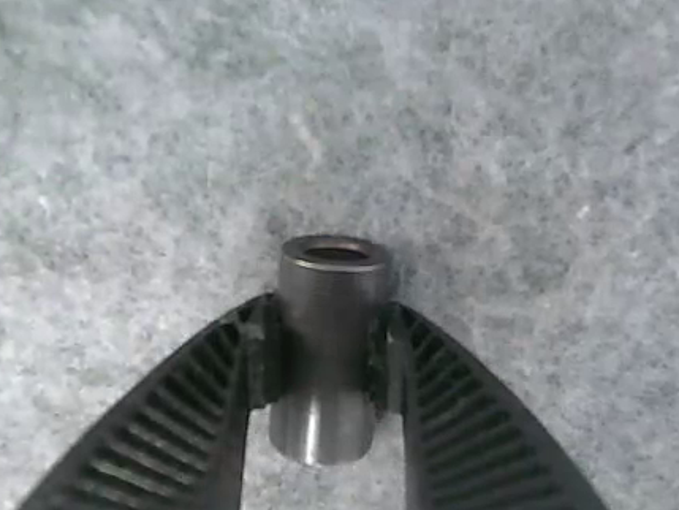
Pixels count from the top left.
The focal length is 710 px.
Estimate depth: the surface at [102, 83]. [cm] 11.9
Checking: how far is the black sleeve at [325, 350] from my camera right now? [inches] 4.5
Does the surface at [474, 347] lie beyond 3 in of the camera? Yes
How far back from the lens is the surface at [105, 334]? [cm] 13.1
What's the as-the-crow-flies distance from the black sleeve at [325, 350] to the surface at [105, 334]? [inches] 1.7
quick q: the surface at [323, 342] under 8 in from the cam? Yes
